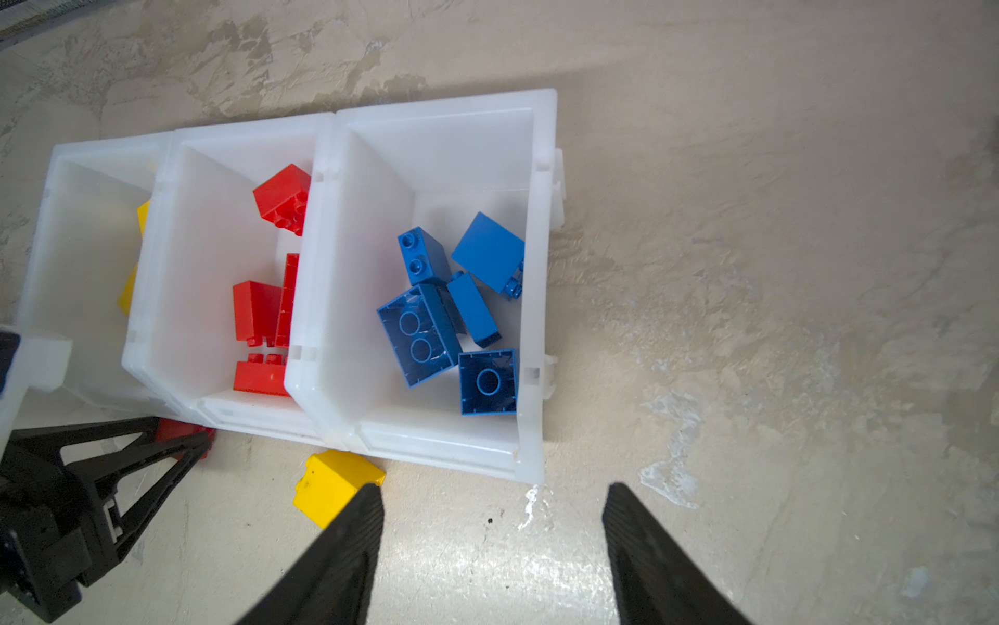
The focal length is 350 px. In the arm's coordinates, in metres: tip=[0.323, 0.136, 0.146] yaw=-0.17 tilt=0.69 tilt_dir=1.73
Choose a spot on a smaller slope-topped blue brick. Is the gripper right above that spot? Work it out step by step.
Smaller slope-topped blue brick: at (424, 257)
Where the gripper would land: (536, 455)
Gap right in the image ≈ -0.067 m
Gap up in the image ≈ 0.100 m
Image right, in the arm's axes = (cos(yaw), sin(yaw)) = (cos(-0.17), sin(-0.17)) = (0.986, -0.169)
Image up, in the arm's axes = (-sin(yaw), cos(yaw)) = (0.169, 0.986)
Move = gap right × image right + gap up × image up = -0.067 × (0.986, -0.169) + 0.100 × (0.169, 0.986) = (-0.049, 0.110) m
Target = tip + move = (0.323, 0.136) + (-0.049, 0.110) = (0.274, 0.246) m
Length of the move = √((-0.049)² + 0.110²) = 0.120 m
Lined up (within 0.02 m)? 0.120 ≥ 0.02, so no
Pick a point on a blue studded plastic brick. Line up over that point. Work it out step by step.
Blue studded plastic brick: at (490, 248)
Where the gripper would land: (536, 455)
Gap right in the image ≈ -0.028 m
Gap up in the image ≈ 0.105 m
Image right, in the arm's axes = (cos(yaw), sin(yaw)) = (cos(-0.17), sin(-0.17)) = (0.986, -0.169)
Image up, in the arm's axes = (-sin(yaw), cos(yaw)) = (0.169, 0.986)
Move = gap right × image right + gap up × image up = -0.028 × (0.986, -0.169) + 0.105 × (0.169, 0.986) = (-0.010, 0.108) m
Target = tip + move = (0.323, 0.136) + (-0.010, 0.108) = (0.313, 0.244) m
Length of the move = √((-0.010)² + 0.108²) = 0.108 m
Lined up to begin with (within 0.02 m)? 0.108 ≥ 0.02, so no
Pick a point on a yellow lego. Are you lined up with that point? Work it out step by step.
Yellow lego: at (338, 472)
Where the gripper would land: (536, 455)
Gap right in the image ≈ -0.129 m
Gap up in the image ≈ -0.020 m
Image right, in the arm's axes = (cos(yaw), sin(yaw)) = (cos(-0.17), sin(-0.17)) = (0.986, -0.169)
Image up, in the arm's axes = (-sin(yaw), cos(yaw)) = (0.169, 0.986)
Move = gap right × image right + gap up × image up = -0.129 × (0.986, -0.169) + (-0.020) × (0.169, 0.986) = (-0.131, 0.002) m
Target = tip + move = (0.323, 0.136) + (-0.131, 0.002) = (0.192, 0.138) m
Length of the move = √((-0.131)² + 0.002²) = 0.131 m
Lined up (within 0.02 m)? 0.131 ≥ 0.02, so no
